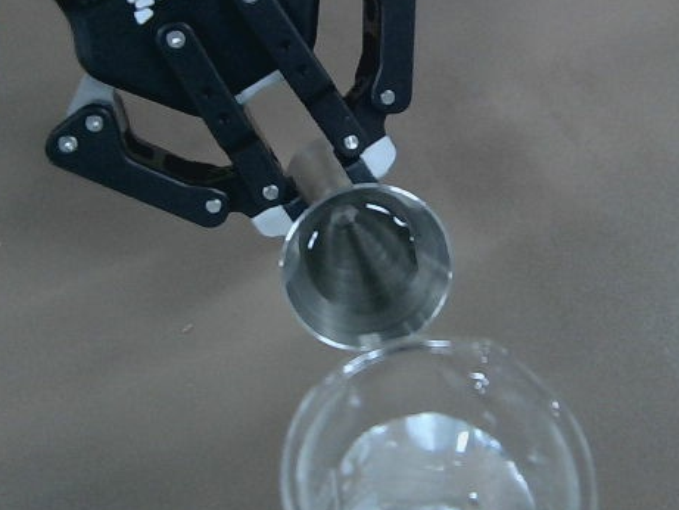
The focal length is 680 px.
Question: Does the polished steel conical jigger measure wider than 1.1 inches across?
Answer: Yes

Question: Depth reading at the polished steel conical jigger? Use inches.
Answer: 8 inches

